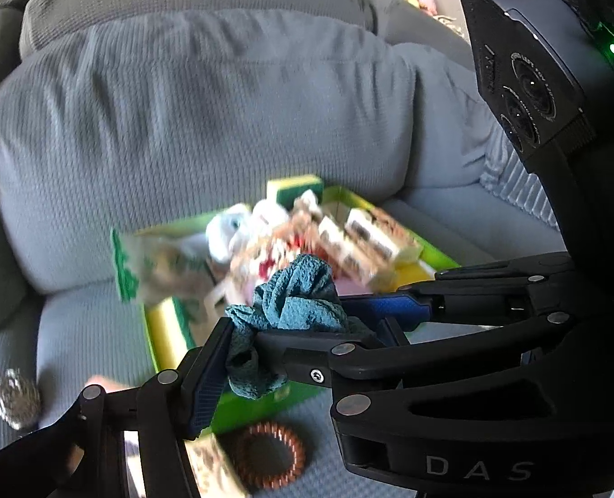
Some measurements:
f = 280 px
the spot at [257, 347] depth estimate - 0.103 metres
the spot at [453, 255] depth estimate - 0.394 metres
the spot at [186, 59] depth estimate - 0.228 metres
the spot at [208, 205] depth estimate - 0.288 metres
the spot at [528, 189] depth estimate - 0.586 metres
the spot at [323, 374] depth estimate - 0.078 metres
